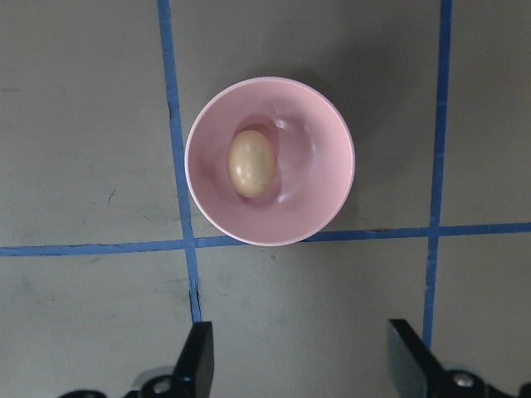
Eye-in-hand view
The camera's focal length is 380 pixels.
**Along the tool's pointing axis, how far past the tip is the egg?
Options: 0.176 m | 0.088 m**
0.176 m

